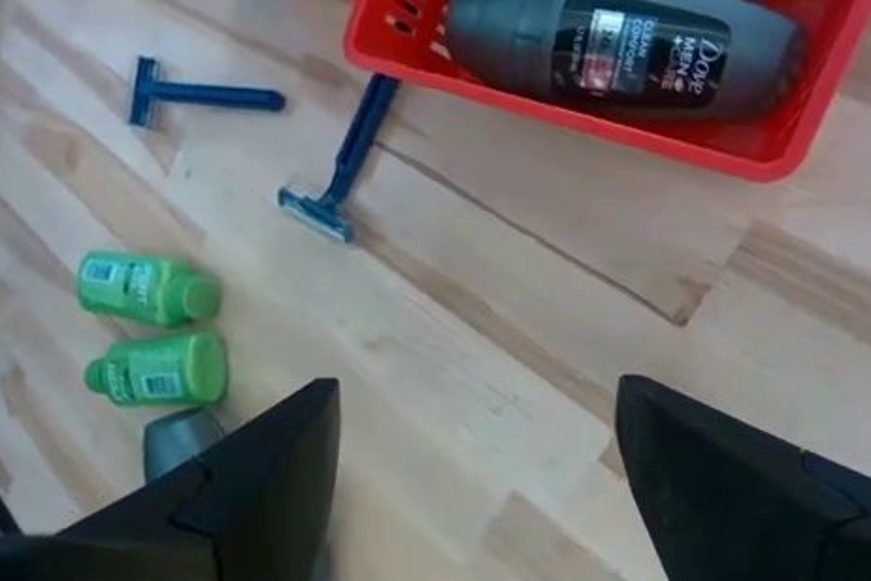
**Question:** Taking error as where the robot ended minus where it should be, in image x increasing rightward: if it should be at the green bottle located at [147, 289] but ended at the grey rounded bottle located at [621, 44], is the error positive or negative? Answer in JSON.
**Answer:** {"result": "positive"}

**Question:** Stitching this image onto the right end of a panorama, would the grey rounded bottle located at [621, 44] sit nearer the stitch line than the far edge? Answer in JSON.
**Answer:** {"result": "no"}

